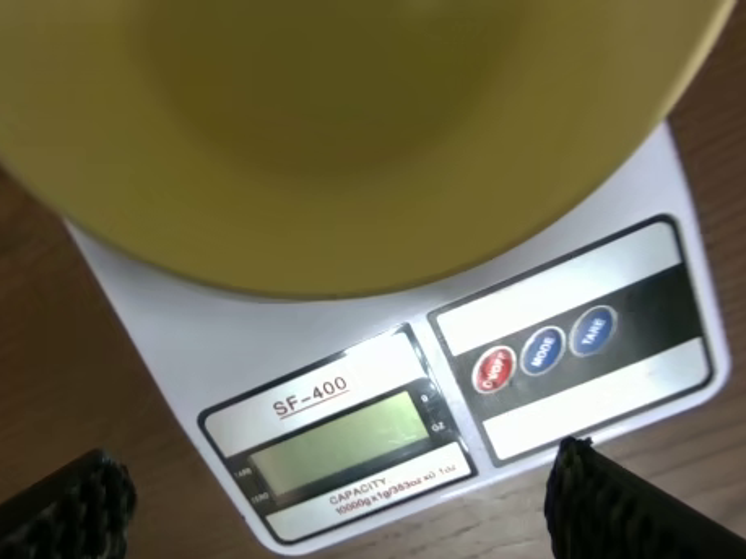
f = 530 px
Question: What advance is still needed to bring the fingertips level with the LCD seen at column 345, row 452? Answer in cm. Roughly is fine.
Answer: 5 cm.

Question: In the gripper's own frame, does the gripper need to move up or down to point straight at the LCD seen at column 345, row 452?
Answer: Down.

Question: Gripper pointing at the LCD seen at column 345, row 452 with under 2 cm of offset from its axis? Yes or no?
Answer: No.

